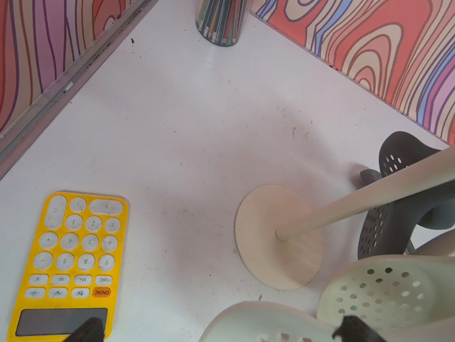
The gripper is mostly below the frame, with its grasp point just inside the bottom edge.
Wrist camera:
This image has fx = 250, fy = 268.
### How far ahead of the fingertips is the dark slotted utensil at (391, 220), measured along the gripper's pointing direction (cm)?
10.3

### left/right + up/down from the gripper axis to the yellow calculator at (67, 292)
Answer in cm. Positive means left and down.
(+15.0, +10.0)

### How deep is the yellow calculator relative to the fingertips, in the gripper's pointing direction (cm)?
11.0

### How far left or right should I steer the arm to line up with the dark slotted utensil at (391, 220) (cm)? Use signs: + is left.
-13.6

